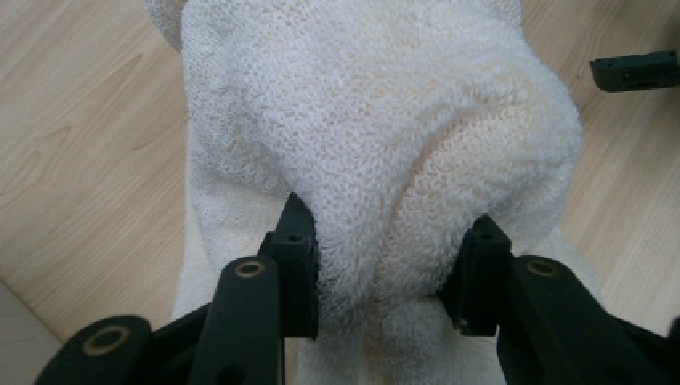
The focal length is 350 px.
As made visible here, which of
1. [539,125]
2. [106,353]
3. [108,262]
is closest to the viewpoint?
[106,353]

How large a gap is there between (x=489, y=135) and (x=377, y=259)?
1.47 inches

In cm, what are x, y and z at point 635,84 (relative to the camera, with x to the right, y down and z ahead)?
(17.5, -6.4, 20.4)

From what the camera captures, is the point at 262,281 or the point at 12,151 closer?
the point at 262,281

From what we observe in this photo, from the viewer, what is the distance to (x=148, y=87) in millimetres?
251

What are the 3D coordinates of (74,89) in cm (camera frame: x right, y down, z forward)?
(-19.3, -7.6, 25.1)

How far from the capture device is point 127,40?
0.260 metres

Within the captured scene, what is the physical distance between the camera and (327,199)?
0.249 feet

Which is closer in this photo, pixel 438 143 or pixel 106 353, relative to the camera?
pixel 106 353

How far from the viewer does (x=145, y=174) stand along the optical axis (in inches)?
9.26

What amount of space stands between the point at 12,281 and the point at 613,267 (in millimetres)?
377

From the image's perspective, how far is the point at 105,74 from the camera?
0.254 m

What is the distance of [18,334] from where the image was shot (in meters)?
0.186

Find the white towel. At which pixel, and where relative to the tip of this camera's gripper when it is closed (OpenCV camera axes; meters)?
[377,121], offset (-0.002, -0.022, -0.042)

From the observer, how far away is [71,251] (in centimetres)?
22.4

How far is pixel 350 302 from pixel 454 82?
0.054 m

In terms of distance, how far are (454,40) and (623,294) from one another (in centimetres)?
21.9

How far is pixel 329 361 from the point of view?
0.089 metres
